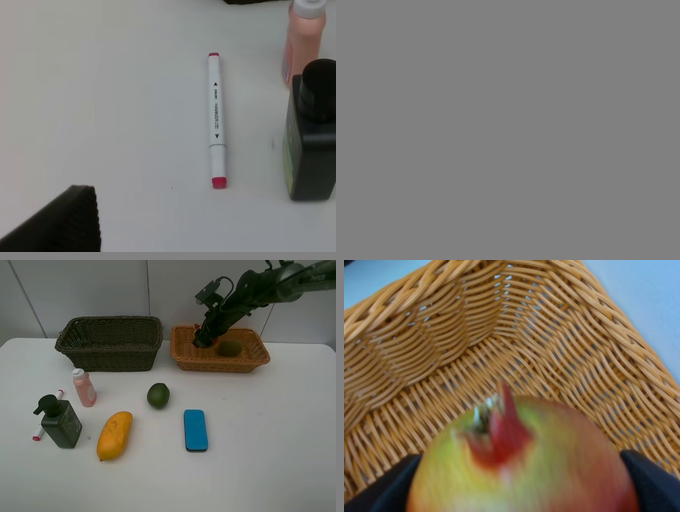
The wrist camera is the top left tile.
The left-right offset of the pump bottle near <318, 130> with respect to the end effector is 62 mm right.
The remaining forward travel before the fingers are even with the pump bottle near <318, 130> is 164 mm.
